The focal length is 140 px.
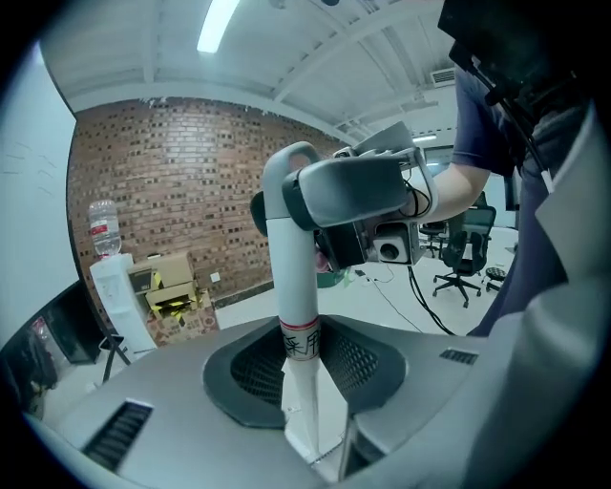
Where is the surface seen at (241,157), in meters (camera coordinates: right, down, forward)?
(-0.663, -0.918, 1.441)

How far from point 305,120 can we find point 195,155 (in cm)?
178.8

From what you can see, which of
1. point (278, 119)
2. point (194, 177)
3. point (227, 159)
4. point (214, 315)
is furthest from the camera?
point (278, 119)

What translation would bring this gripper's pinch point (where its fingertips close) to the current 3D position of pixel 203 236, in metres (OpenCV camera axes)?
(-0.975, -0.071, 1.189)

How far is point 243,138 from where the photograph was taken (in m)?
1.422

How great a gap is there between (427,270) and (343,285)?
4.593 ft

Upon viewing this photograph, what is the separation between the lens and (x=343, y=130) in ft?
8.107

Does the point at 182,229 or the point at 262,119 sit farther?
the point at 262,119

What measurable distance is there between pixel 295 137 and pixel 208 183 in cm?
141.8

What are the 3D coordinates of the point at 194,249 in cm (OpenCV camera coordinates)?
(-104.8, 11.6, 124.5)

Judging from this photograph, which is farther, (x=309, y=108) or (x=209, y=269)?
(x=309, y=108)

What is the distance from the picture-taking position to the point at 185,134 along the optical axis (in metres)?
1.022

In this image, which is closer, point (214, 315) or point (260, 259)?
point (214, 315)

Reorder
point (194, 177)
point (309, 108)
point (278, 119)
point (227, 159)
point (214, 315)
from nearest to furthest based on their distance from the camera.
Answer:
point (214, 315), point (194, 177), point (227, 159), point (278, 119), point (309, 108)

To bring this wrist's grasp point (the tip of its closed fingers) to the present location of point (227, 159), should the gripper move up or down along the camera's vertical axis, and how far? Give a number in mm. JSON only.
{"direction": "up", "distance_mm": 911}

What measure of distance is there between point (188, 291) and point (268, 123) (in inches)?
82.32

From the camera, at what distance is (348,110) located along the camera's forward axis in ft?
6.540

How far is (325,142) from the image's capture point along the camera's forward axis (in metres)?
2.289

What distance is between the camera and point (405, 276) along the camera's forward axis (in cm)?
174.2

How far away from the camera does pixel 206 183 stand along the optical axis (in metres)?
1.257

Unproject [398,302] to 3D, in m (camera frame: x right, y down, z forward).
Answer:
(1.034, 0.673, 1.262)

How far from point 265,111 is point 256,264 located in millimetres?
2021

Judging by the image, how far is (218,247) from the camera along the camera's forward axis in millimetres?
1400

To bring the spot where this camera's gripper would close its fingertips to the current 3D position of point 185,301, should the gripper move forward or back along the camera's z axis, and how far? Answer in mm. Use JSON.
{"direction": "forward", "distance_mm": 782}

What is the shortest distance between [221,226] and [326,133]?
2.427 meters

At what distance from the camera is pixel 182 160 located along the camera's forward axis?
1069mm

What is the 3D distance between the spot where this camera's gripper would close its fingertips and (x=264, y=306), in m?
1.586
